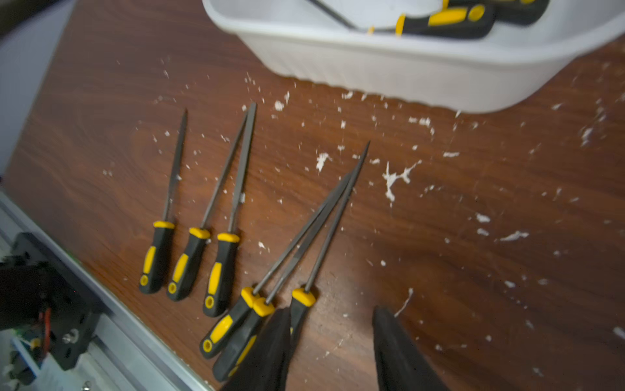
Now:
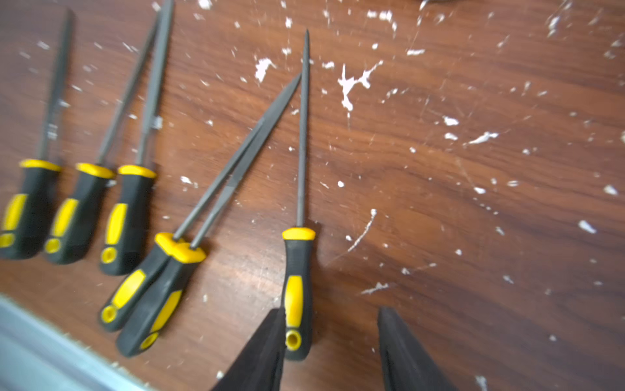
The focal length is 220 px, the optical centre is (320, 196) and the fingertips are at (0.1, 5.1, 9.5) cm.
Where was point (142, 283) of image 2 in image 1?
[230, 326]
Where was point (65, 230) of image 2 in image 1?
[180, 277]
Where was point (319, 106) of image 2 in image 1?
[366, 195]
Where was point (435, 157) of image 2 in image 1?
[467, 249]
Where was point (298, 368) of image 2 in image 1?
out of view
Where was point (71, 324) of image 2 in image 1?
[177, 344]
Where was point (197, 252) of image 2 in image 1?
[270, 306]
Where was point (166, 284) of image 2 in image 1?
[248, 331]
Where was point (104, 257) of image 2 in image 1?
[207, 303]
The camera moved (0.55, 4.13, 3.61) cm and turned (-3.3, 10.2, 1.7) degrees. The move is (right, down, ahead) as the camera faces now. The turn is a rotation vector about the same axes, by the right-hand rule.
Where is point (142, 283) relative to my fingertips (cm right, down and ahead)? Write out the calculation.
Same point in image 1: (230, 326)
Lens distortion: small
Corrected for the turn = (230, 326) rotated by (3.3, -10.2, -1.7) degrees = (188, 324)
Parallax in x = 188 - 142 = 46 px
Pixels from centre = 188 - 320 = -132 px
Depth = (focal length × move right - pixels from centre × move ahead) / parallax = (220 × 0.55 - (-132) × 3.61) / 46 = (121 - (-476.52)) / 46 = 597.52 / 46 = 13.0 cm
Right of the camera ≈ -10.6 cm
Down from the camera ≈ 4.8 cm
From the fingertips = (right, down, depth) - fingertips = (-10.6, 4.8, 13.0) - (0.1, 5.1, 9.5) = (-10.7, -0.3, 3.5) cm
Between the fingers? no
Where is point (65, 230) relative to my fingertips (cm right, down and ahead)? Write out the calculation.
Same point in image 1: (180, 277)
Lens distortion: small
Corrected for the turn = (180, 277) rotated by (3.3, -10.2, -1.7) degrees = (124, 279)
Parallax in x = 124 - 65 = 59 px
Pixels from centre = 124 - 320 = -196 px
Depth = (focal length × move right - pixels from centre × move ahead) / parallax = (220 × 0.55 - (-196) × 3.61) / 59 = (121 - (-707.56)) / 59 = 828.56 / 59 = 14.0 cm
Right of the camera ≈ -16.4 cm
Down from the camera ≈ 2.1 cm
From the fingertips = (right, down, depth) - fingertips = (-16.4, 2.1, 14.0) - (0.1, 5.1, 9.5) = (-16.5, -3.0, 4.5) cm
Between the fingers? no
